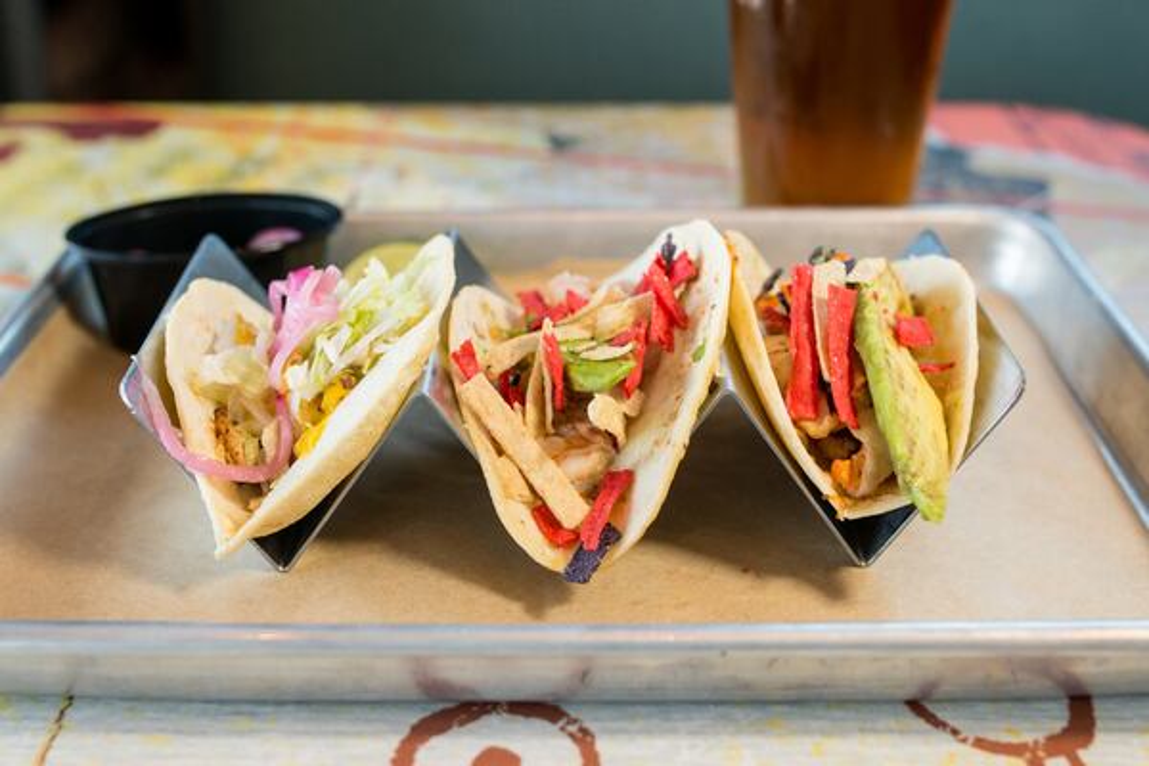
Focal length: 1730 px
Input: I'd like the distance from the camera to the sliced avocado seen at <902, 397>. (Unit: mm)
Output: It's about 399 millimeters away.
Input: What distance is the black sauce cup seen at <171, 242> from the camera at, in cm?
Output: Approximately 57.0 centimeters.
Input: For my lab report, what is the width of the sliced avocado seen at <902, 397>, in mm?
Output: About 14 millimeters across.
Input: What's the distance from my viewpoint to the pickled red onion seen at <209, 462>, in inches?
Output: Depth: 16.1 inches.
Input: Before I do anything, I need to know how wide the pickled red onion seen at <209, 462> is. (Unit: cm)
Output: Looks like 3.5 centimeters.
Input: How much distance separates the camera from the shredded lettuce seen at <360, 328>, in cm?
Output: I'd estimate 43.3 centimeters.
